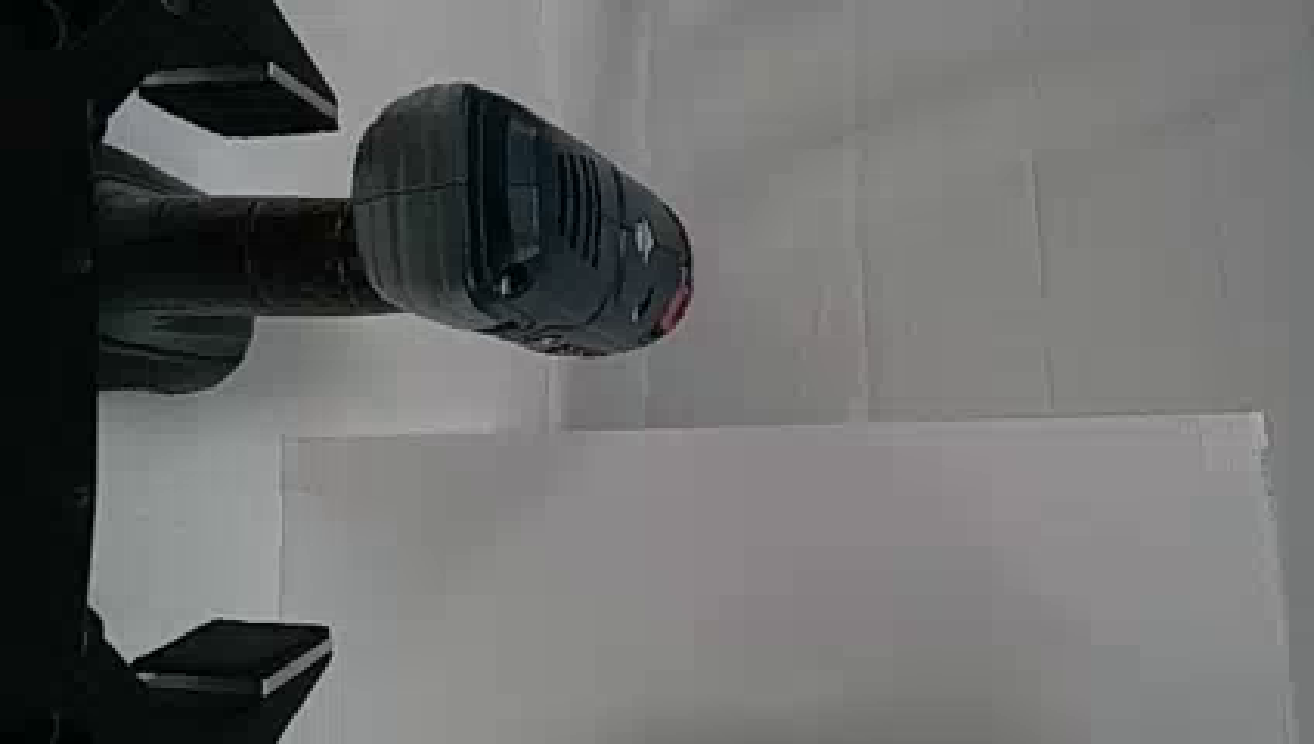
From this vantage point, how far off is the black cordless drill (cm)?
11 cm
